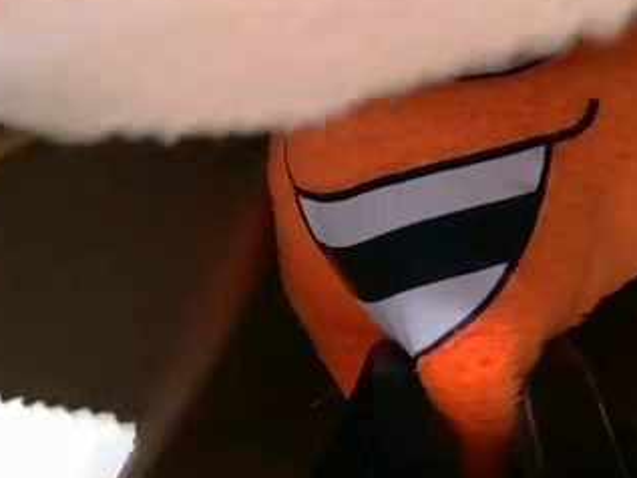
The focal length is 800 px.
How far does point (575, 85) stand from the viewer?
0.249ft

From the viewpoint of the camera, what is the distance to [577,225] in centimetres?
7.6

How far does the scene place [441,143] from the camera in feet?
0.25

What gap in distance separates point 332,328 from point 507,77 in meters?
0.03

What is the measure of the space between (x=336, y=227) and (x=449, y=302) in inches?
0.53

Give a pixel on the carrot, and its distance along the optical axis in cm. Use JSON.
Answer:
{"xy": [521, 240], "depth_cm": 7.7}

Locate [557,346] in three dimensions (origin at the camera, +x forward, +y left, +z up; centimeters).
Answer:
(7.9, -2.4, -1.1)

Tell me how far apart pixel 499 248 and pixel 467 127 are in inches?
0.48

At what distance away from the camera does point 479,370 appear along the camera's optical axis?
0.07m

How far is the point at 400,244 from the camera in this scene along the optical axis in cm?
7.7

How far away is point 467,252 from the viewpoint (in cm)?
7.7

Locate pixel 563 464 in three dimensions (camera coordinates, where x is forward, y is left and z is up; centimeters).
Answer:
(6.7, -2.1, -2.0)

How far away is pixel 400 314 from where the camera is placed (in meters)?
0.08

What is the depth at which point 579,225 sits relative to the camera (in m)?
0.08

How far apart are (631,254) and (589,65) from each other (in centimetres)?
2.0
